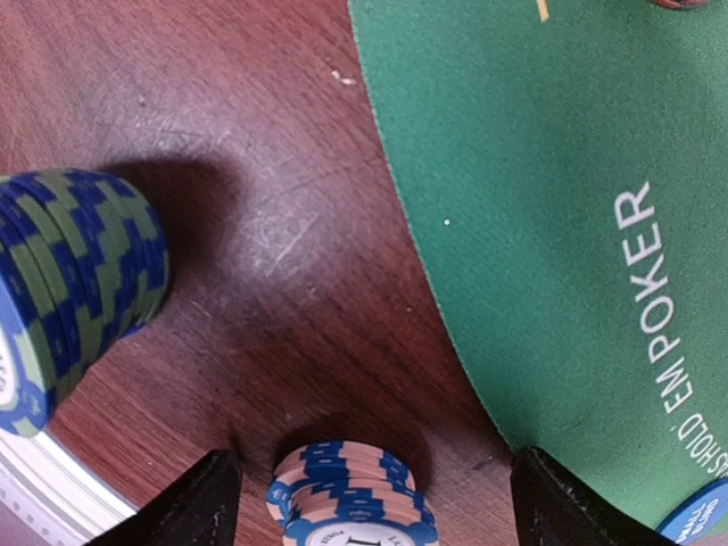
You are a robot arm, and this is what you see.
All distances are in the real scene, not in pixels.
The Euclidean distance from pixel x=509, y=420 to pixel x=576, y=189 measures 0.056 m.
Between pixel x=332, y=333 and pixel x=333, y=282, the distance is 0.012 m.
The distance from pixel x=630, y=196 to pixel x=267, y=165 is 0.074 m.
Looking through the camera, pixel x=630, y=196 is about 0.067 m away.
